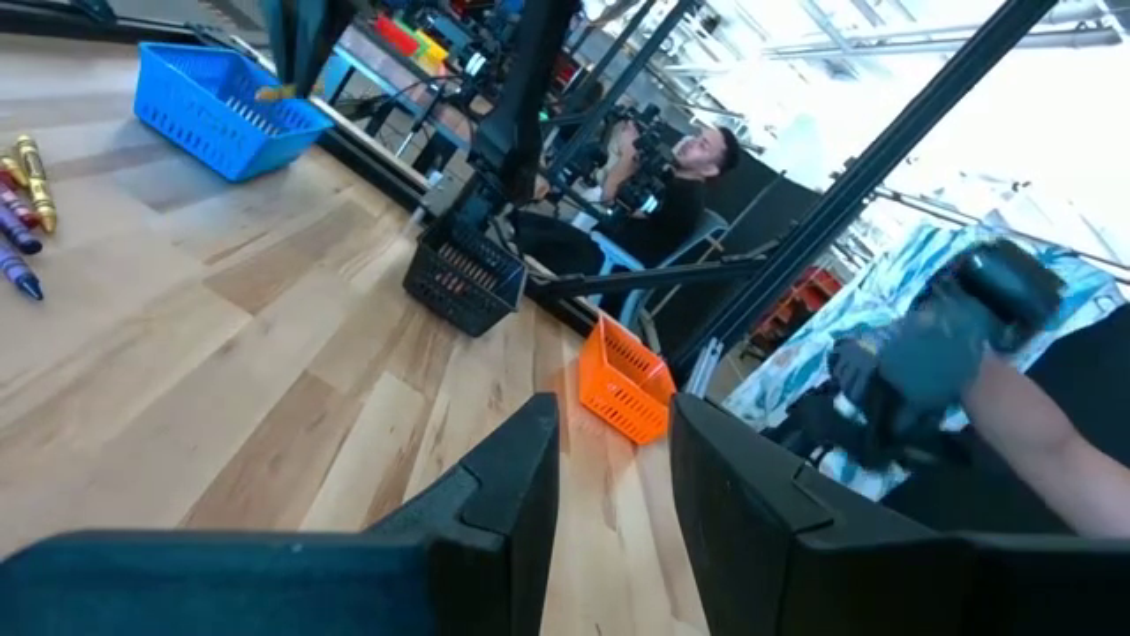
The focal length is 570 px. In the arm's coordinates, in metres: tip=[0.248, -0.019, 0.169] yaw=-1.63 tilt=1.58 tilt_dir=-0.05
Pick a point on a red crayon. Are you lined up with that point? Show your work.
Red crayon: at (9, 196)
Where the gripper would land, going straight down: below the picture
Error right in the picture ≈ -0.257 m
Error up in the picture ≈ 0.210 m
Picture right, in the arm's axes = (cos(yaw), sin(yaw)) = (cos(-1.63), sin(-1.63)) = (-0.059, -0.998)
Picture up, in the arm's axes = (-sin(yaw), cos(yaw)) = (0.998, -0.059)
Move = error right × picture right + error up × picture up = -0.257 × (-0.059, -0.998) + 0.210 × (0.998, -0.059) = (0.225, 0.244) m
Target = tip + move = (0.248, -0.019) + (0.225, 0.244) = (0.473, 0.225) m
Length of the move = √(0.225² + 0.244²) = 0.332 m
Lined up (within 0.02 m)? 0.332 ≥ 0.02, so no
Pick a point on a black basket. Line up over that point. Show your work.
Black basket: at (465, 280)
Where the gripper would land, going straight down: below the picture
Error right in the picture ≈ -0.036 m
Error up in the picture ≈ 0.414 m
Picture right, in the arm's axes = (cos(yaw), sin(yaw)) = (cos(-1.63), sin(-1.63)) = (-0.059, -0.998)
Picture up, in the arm's axes = (-sin(yaw), cos(yaw)) = (0.998, -0.059)
Move = error right × picture right + error up × picture up = -0.036 × (-0.059, -0.998) + 0.414 × (0.998, -0.059) = (0.415, 0.012) m
Target = tip + move = (0.248, -0.019) + (0.415, 0.012) = (0.663, -0.007) m
Length of the move = √(0.415² + 0.012²) = 0.415 m
Lined up before the move (within 0.02 m)? 0.415 ≥ 0.02, so no
